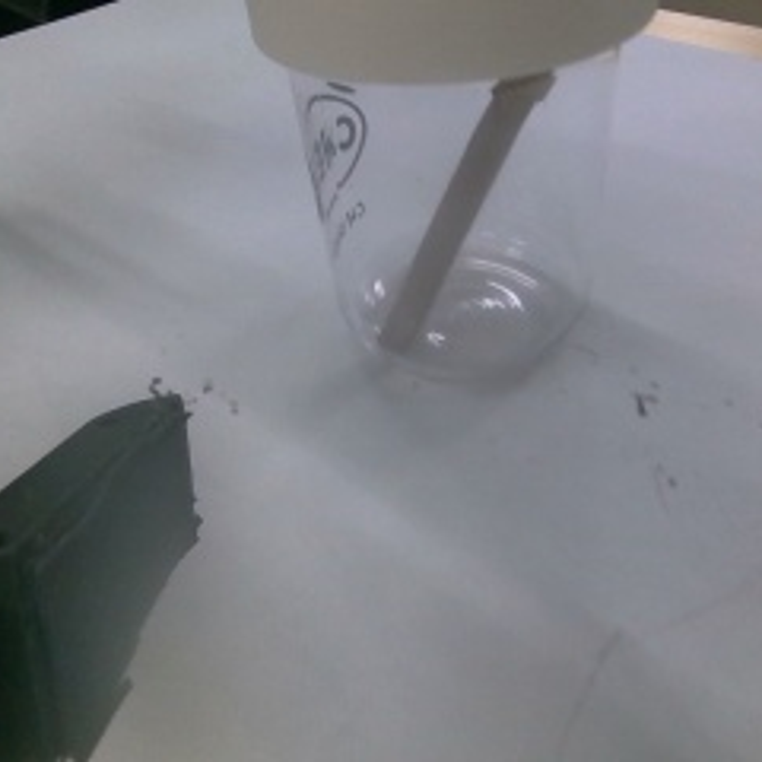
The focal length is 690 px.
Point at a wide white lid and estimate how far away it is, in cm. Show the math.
Location: (357, 39)
Edge pixels: (255, 41), (623, 41)
Apparent span = 623 - 255 = 368 px
Real span ≈ 7.2 cm
Distance = focal length * real span / apparent span = 690 * 7.2 / 368 = 13.5 cm
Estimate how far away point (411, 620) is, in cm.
13.8
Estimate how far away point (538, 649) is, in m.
0.132
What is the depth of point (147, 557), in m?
0.079
